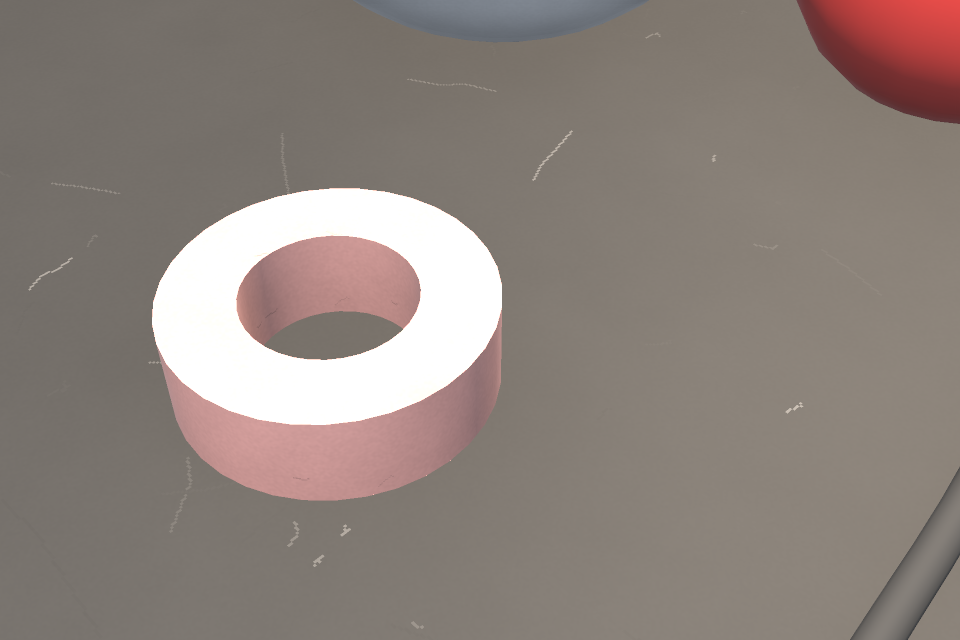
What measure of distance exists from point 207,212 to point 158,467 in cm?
7.0

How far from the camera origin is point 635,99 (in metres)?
0.287

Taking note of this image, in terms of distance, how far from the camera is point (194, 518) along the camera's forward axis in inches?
7.79

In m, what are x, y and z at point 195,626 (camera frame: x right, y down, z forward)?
(-0.043, 0.047, 0.183)

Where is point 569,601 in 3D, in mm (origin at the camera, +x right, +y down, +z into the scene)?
(14, 44, 186)

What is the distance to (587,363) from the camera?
22.4 cm

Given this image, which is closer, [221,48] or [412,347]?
[412,347]

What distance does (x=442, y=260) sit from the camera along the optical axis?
8.49 inches

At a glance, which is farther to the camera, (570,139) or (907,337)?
(570,139)

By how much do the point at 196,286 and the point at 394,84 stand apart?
101 millimetres

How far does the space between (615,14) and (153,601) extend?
17.5 centimetres

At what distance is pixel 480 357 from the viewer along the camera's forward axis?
0.199m

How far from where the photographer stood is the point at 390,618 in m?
0.184

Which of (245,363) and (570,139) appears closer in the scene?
(245,363)

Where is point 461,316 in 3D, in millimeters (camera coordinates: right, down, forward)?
(-3, -1, 205)

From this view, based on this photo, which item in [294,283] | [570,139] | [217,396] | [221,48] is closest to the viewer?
[217,396]

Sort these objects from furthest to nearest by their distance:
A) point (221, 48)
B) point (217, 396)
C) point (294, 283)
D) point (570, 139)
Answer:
point (221, 48)
point (570, 139)
point (294, 283)
point (217, 396)

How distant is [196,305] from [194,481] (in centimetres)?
3.0

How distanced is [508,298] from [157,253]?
7.3cm

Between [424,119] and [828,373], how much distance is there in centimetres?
11.3

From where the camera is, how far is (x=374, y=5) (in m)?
0.283

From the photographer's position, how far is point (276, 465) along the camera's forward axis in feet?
0.641

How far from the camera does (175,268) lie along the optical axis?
214 millimetres
